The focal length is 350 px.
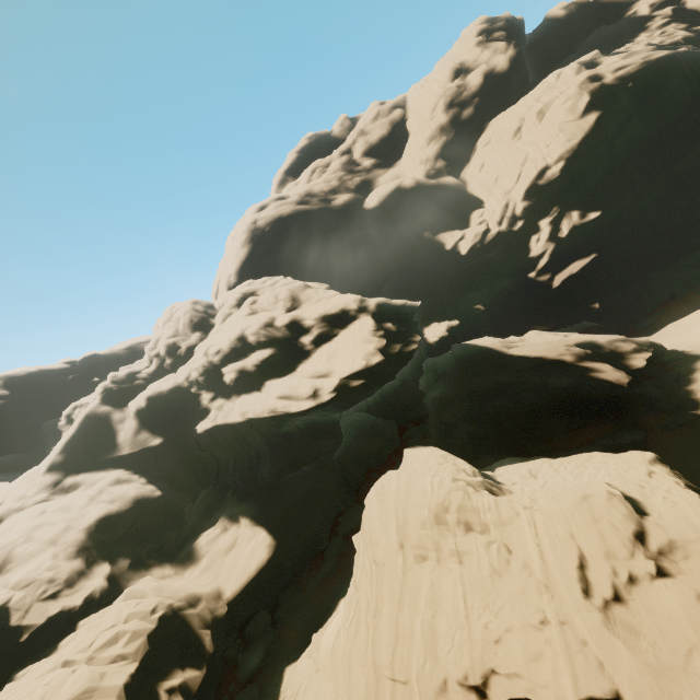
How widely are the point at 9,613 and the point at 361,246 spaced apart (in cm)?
7238

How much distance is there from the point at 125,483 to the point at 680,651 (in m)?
34.7

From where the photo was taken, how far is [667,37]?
5797 centimetres

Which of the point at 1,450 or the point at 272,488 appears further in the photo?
the point at 1,450

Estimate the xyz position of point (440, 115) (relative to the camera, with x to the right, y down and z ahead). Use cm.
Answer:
(1897, -4931, 7356)

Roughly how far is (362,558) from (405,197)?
233ft

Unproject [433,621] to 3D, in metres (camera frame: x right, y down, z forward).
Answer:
(2.67, 8.69, 11.19)

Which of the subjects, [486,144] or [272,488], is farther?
[486,144]

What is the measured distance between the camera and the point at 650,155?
5150 centimetres

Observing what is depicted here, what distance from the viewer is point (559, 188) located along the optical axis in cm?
5484

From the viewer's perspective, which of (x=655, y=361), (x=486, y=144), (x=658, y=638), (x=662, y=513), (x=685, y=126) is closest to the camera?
(x=658, y=638)

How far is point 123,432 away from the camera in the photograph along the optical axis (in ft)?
112

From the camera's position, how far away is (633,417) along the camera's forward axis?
25734 mm

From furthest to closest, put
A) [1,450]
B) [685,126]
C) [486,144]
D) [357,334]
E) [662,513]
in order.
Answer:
[486,144] > [685,126] > [1,450] > [357,334] > [662,513]

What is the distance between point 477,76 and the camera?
7106cm

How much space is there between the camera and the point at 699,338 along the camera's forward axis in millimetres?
34719

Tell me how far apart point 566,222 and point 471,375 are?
38013mm

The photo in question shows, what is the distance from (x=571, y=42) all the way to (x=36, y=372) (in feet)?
394

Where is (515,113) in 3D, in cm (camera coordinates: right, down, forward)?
(2882, -4119, 6088)

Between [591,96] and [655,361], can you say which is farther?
[591,96]

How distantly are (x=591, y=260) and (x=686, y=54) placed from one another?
30.6m

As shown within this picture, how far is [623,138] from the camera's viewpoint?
5241 centimetres

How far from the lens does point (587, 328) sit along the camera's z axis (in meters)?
63.4
